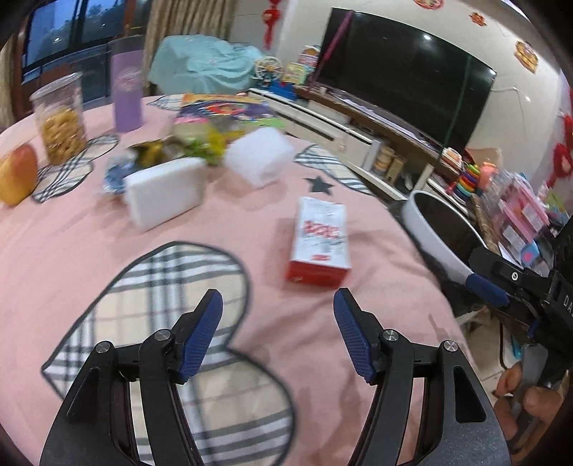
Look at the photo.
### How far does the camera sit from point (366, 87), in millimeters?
1143 mm

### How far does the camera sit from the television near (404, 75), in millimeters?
918 mm

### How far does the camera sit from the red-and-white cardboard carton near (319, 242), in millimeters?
182 mm

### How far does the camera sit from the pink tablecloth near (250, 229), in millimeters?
214 mm

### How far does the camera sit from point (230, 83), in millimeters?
1458 mm

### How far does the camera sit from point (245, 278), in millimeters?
175 mm

